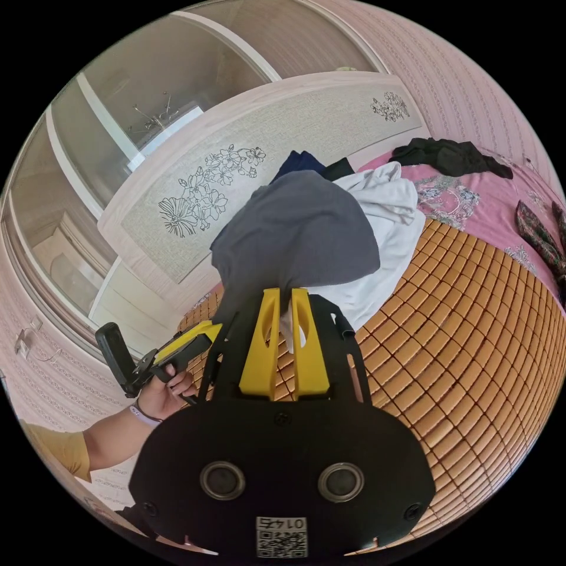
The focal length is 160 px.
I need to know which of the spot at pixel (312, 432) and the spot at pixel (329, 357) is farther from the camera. The spot at pixel (329, 357).
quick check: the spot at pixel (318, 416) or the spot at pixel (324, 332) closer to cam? The spot at pixel (318, 416).
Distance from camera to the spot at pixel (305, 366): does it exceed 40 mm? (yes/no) Yes.
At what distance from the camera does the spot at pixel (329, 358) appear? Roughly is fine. 68 mm.
